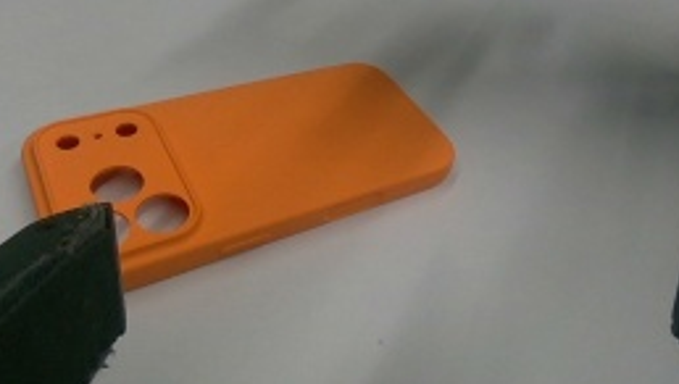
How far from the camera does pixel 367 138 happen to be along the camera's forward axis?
0.740 ft

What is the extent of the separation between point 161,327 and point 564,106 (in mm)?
216

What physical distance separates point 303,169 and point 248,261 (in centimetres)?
4.0

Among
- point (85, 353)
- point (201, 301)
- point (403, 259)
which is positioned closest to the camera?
point (85, 353)

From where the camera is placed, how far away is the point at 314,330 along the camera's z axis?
177mm

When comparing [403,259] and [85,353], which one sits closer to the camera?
[85,353]

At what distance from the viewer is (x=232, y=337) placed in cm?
17.1

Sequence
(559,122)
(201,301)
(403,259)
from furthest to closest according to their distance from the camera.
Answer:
1. (559,122)
2. (403,259)
3. (201,301)

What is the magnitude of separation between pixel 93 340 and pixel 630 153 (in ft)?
0.83

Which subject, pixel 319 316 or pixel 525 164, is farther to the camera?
pixel 525 164

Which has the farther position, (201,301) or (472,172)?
(472,172)

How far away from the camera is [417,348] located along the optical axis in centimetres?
17.7

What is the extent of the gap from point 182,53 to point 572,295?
19.7 cm

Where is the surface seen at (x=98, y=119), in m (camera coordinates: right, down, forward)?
(-0.087, -0.026, 0.206)

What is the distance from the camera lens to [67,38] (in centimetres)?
26.2

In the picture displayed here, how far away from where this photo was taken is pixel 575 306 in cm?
19.7

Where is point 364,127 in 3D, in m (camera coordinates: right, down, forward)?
(0.010, -0.026, 0.230)

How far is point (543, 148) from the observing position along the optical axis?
0.26 m

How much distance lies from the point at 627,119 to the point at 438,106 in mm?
99

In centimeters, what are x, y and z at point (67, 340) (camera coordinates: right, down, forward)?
(-3.3, 1.8, 7.0)

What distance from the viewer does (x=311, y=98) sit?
23.8 centimetres

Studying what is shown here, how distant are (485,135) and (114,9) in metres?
0.19

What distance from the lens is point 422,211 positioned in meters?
0.22
